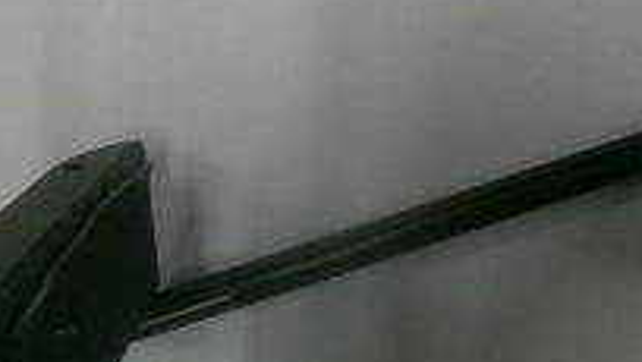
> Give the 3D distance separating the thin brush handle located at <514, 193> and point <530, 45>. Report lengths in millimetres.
Best guess: 21 mm.
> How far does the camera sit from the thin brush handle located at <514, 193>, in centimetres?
Looks like 10 cm.
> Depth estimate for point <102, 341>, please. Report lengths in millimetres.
Roughly 76 mm.
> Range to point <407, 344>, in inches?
It's 4 in away.
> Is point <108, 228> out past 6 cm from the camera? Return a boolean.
True
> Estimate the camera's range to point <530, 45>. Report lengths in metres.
I'd estimate 0.10 m.
